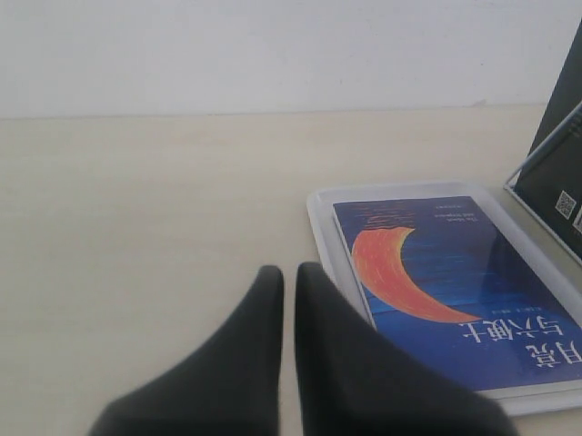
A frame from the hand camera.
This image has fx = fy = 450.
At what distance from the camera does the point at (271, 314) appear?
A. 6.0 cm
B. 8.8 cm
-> B
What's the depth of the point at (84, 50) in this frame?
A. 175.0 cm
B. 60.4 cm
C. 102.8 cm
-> B
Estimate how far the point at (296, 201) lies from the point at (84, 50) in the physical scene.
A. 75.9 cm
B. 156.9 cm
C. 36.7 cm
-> C
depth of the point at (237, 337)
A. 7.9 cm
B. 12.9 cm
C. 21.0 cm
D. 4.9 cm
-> A
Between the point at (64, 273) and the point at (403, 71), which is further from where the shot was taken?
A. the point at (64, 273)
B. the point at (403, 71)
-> B
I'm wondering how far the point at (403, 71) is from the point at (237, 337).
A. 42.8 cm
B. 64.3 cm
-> B
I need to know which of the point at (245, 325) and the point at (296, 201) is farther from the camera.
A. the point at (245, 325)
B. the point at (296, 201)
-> B
